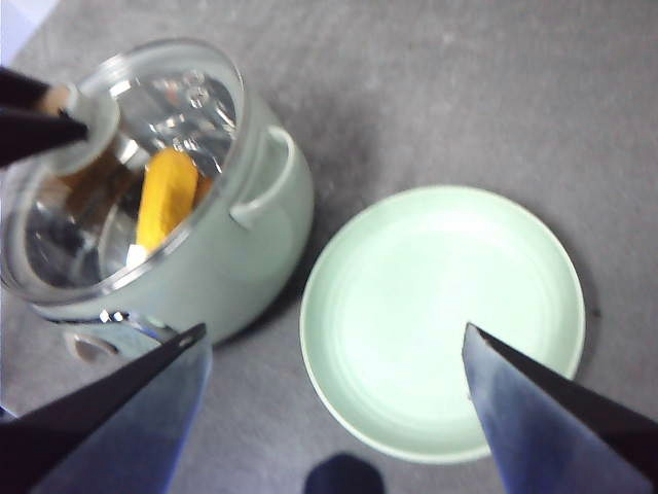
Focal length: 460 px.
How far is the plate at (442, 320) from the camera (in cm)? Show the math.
True span ≈ 20.1 cm
Edge pixels: (333, 415), (543, 224)
Span in the image = sqrt((543 - 333)^2 + (415 - 224)^2) = 284 px
Depth = focal length * true span / span in the image = 460 * 20.1 / 284 = 32.6 cm
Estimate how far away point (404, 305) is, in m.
0.366
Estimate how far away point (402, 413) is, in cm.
32.9
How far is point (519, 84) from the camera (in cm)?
42.9
